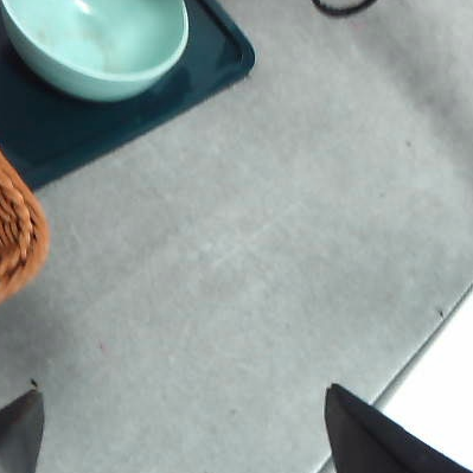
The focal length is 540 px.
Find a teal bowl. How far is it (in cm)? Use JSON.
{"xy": [102, 44], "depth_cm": 39.6}
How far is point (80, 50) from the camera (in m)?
0.39
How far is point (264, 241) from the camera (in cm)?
39.6
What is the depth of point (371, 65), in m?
0.52
